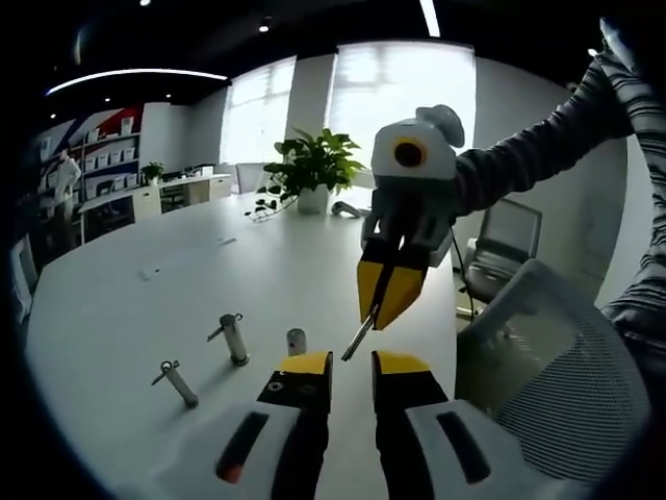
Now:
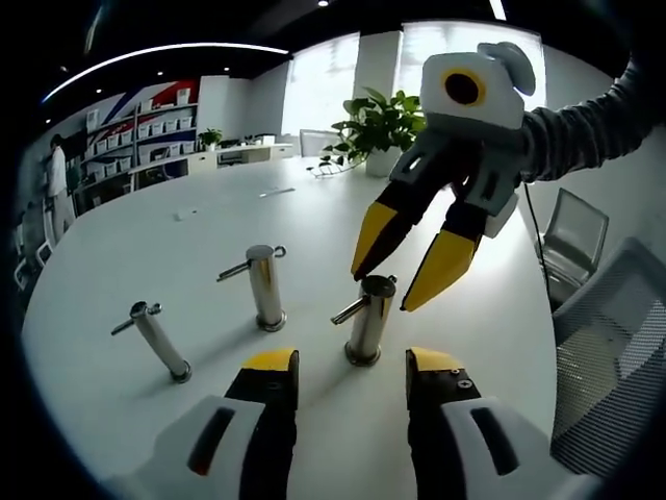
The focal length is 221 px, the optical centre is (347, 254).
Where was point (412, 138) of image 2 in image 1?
[336, 174]
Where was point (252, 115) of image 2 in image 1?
[191, 144]
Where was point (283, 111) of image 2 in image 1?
[221, 140]
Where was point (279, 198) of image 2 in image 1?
[227, 250]
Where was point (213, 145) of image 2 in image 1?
[156, 179]
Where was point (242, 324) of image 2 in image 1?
[223, 362]
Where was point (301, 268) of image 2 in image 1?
[252, 317]
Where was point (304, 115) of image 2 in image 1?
[240, 143]
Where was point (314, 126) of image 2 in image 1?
[250, 158]
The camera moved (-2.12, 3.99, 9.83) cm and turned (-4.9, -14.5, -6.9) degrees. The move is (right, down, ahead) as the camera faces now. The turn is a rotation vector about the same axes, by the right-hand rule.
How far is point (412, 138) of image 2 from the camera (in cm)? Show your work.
Match in image 1: (336, 174)
Lens distortion: too large to triangulate
Depth ≈ 69.1 cm
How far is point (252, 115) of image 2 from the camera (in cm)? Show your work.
Match in image 1: (191, 144)
Lens distortion: too large to triangulate
Depth ≈ 424.4 cm
